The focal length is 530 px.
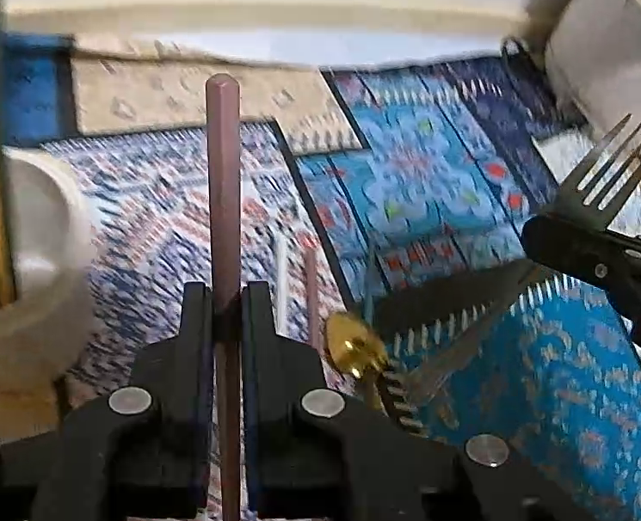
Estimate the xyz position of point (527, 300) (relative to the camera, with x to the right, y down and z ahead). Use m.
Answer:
(0.153, 0.034, 0.370)

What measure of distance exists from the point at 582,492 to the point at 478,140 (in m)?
0.30

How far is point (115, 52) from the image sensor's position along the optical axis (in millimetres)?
353

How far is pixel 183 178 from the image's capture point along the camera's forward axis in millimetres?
335

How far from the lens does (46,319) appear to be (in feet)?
0.59

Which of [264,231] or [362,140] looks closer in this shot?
[264,231]

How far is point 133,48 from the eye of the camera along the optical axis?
14.16 inches

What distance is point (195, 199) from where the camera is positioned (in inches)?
12.97

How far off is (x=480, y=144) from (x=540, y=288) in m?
0.14

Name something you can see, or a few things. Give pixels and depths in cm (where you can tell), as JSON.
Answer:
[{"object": "slim mauve chopstick", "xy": [223, 163]}, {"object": "white cylindrical holder cup", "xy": [54, 317], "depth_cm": 18.4}, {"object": "blue patterned cloth mat", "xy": [488, 163], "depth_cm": 43.6}]

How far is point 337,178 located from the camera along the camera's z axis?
1.230 feet

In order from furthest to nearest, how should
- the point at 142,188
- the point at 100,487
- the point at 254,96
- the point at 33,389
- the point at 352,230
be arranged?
the point at 254,96, the point at 352,230, the point at 142,188, the point at 33,389, the point at 100,487

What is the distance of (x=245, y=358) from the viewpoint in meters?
0.10

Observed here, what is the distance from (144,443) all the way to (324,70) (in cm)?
40.8

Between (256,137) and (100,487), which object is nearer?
(100,487)

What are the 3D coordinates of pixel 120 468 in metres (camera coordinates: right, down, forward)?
(-0.028, 0.032, 0.072)

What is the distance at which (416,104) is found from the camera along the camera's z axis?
1.468ft

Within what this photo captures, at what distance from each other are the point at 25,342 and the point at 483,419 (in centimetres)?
26.0
